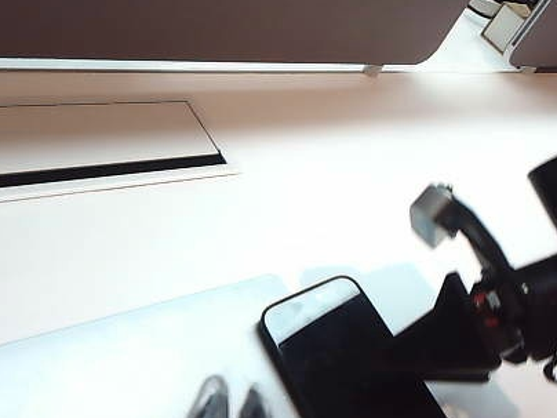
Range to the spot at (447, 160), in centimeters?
It's roughly 77cm from the lens.
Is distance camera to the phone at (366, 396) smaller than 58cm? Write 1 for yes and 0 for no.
1
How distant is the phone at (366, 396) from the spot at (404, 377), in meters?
0.04m
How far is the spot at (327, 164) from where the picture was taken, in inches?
Roughly 26in.
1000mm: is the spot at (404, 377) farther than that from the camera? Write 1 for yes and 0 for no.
0
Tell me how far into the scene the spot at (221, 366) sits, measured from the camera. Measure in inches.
17in, roughly.
